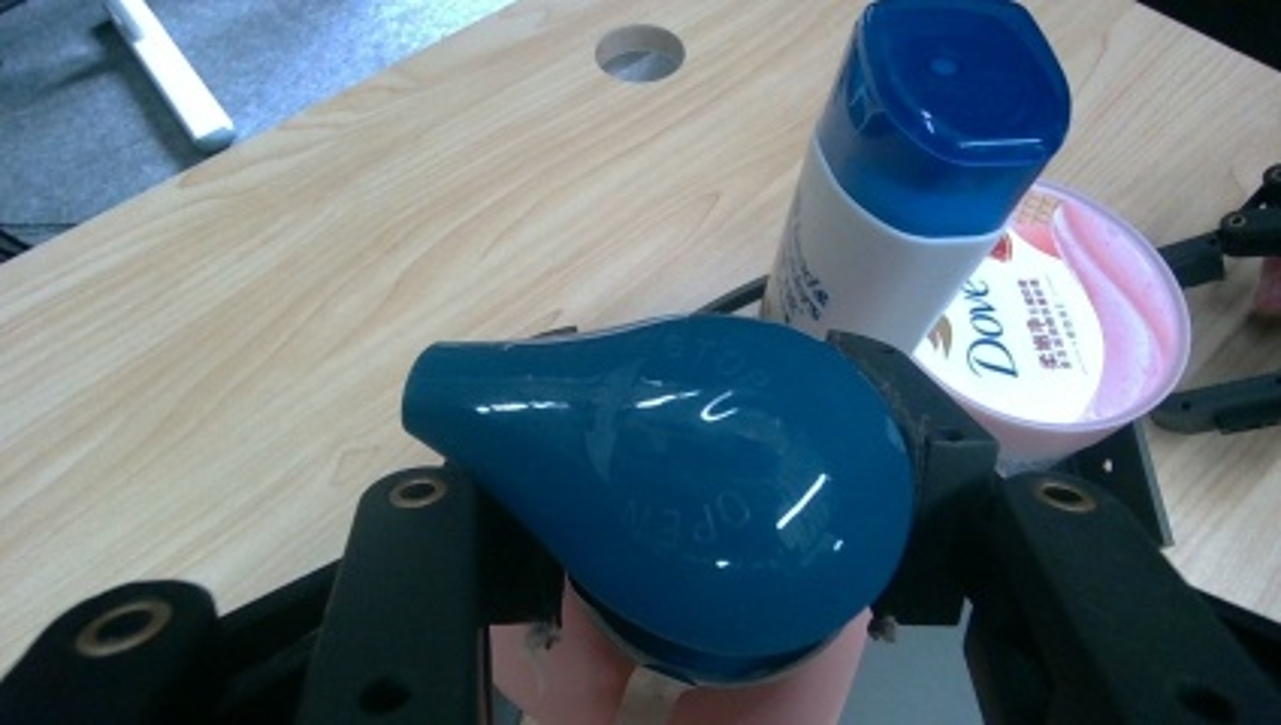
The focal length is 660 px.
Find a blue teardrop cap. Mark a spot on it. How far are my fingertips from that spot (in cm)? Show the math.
Where the fingertips would meet: at (696, 406), depth ~ 11.4 cm
Blue teardrop cap: at (681, 442), depth ~ 7.0 cm
Forward = object depth - fingertip depth = 7.0 - 11.4 = -4.4 cm
Right of the fingertips ~ -0.5 cm
Down from the fingertips ~ 0.1 cm
Distance = sqrt(forward**2 + right**2 + down**2) = sqrt((-4.4)**2 + (-0.5)**2 + 0.1**2) = 4.4 cm
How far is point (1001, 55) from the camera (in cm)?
10.9
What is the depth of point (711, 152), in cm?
32.8
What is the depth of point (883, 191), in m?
0.116
